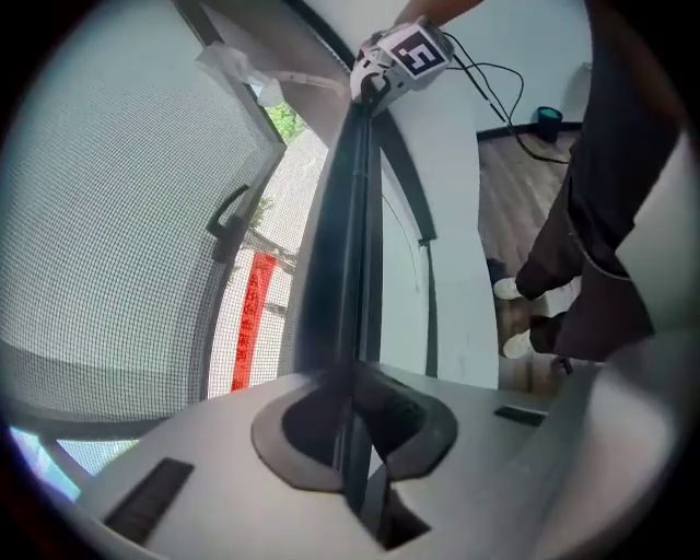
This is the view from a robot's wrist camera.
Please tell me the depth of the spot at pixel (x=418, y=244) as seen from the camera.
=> 37.1 inches from the camera.
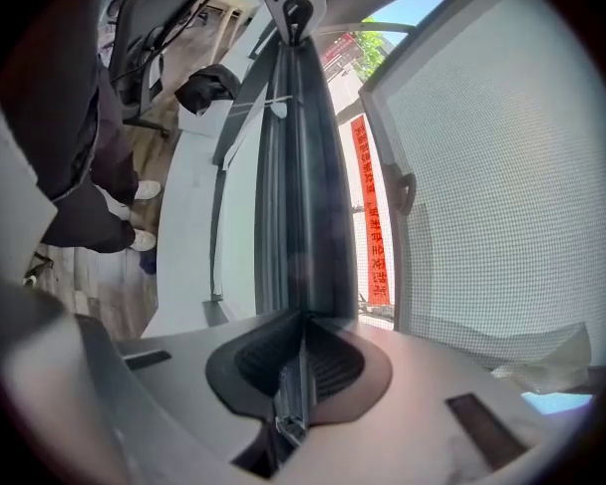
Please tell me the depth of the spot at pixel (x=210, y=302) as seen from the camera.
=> 30.2 inches from the camera.
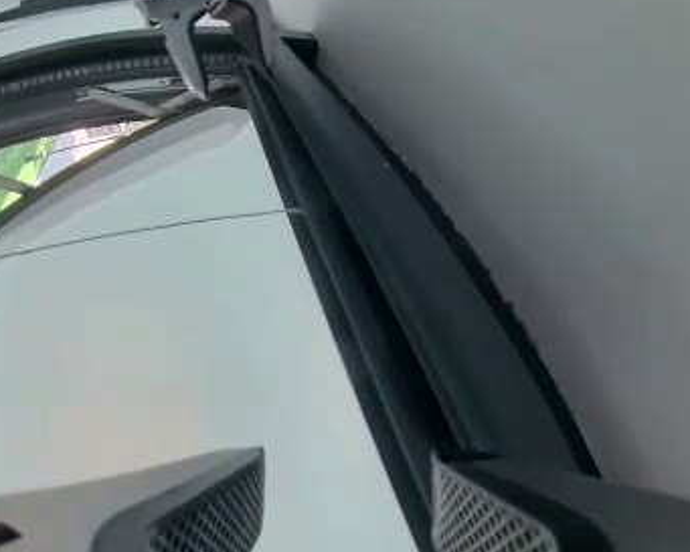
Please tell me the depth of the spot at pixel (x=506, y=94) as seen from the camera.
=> 8.1 inches from the camera.
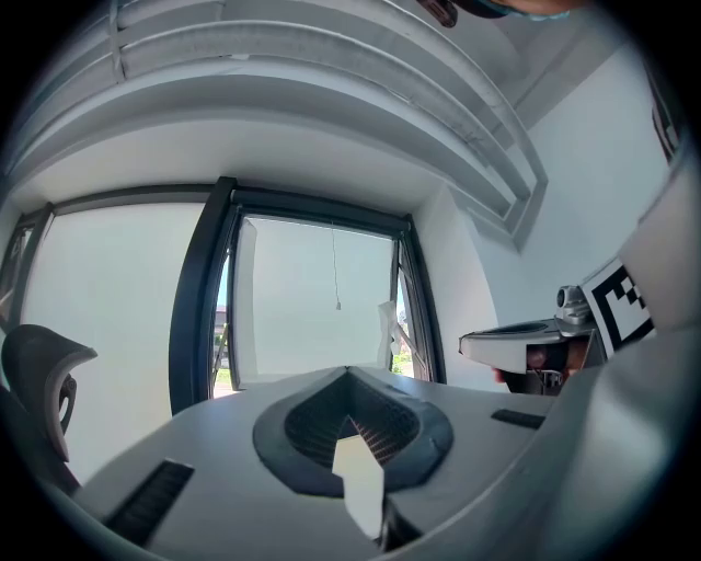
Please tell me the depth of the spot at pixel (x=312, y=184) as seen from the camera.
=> 25.2 inches from the camera.
